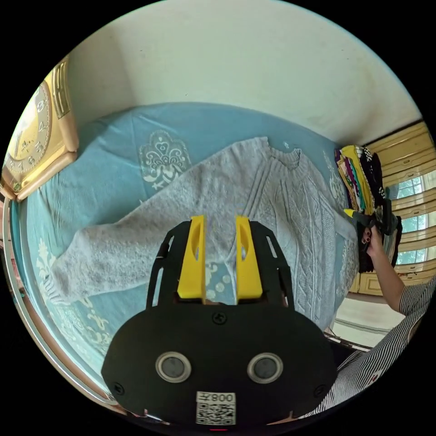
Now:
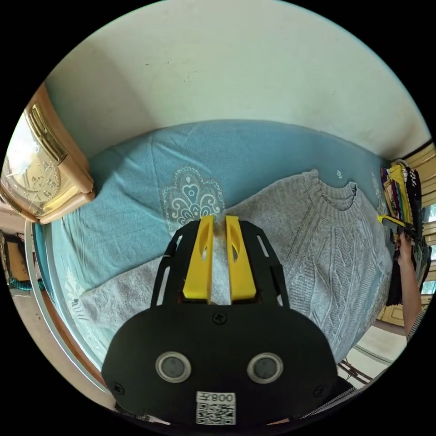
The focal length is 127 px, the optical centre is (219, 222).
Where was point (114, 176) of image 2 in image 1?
[97, 139]
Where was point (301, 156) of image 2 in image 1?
[252, 128]
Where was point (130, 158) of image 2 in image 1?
[113, 125]
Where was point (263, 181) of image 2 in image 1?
[220, 142]
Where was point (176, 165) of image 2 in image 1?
[151, 130]
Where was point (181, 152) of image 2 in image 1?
[156, 121]
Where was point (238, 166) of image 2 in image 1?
[200, 131]
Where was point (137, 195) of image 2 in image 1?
[117, 151]
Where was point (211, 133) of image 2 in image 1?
[181, 110]
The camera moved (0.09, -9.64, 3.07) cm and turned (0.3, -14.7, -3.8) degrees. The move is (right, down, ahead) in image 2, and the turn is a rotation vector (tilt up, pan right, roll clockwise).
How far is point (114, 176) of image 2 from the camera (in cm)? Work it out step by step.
In image 1: (97, 139)
Lens distortion: too large to triangulate
Depth ~ 17.1 cm
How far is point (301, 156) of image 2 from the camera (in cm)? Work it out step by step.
In image 1: (252, 128)
Lens distortion: too large to triangulate
Depth ~ 20.5 cm
